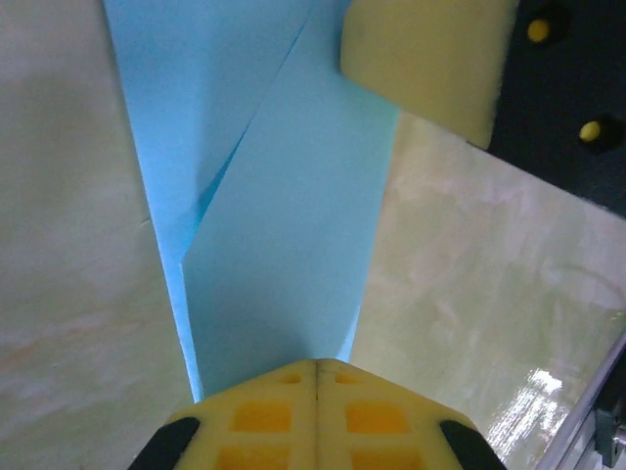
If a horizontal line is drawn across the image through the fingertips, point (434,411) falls below it.
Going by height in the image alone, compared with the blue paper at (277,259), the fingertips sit lower.
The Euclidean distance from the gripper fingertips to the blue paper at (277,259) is 0.028 m.
